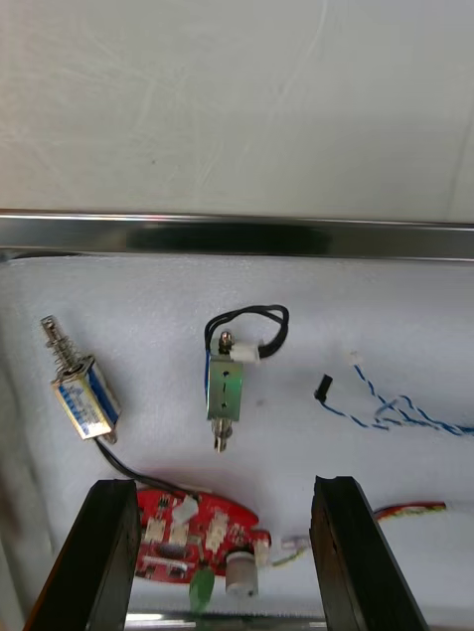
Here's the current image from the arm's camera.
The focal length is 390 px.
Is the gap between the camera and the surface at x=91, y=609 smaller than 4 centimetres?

no

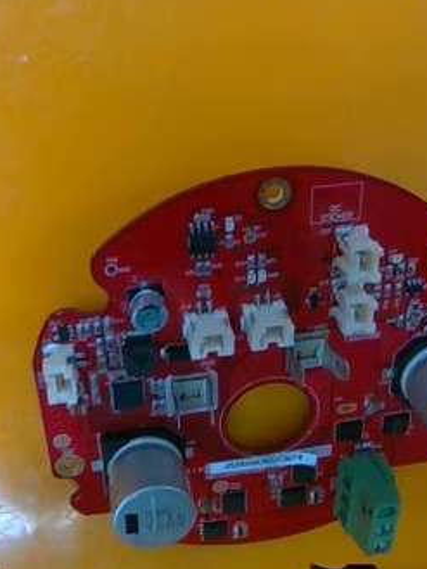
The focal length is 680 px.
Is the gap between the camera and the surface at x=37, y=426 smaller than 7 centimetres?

no

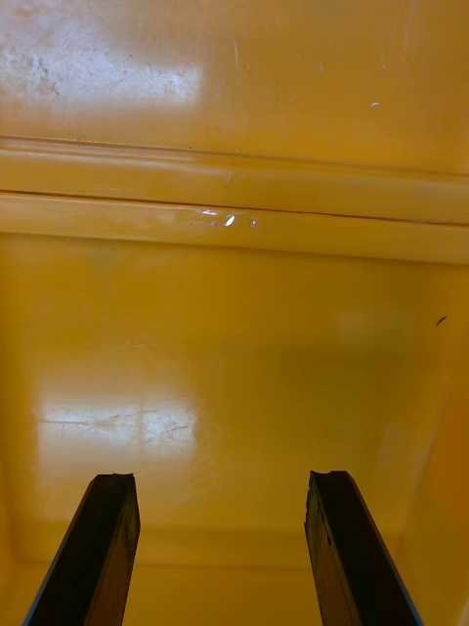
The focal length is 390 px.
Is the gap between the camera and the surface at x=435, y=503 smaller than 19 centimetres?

no

